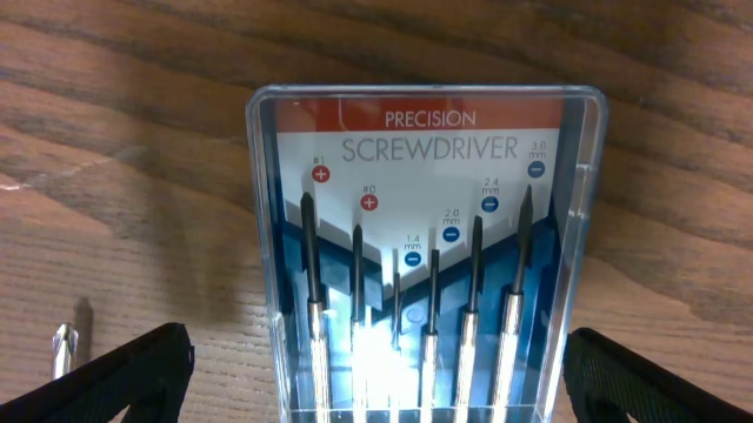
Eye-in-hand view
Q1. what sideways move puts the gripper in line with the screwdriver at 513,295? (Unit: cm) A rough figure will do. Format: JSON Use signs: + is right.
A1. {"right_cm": 4}

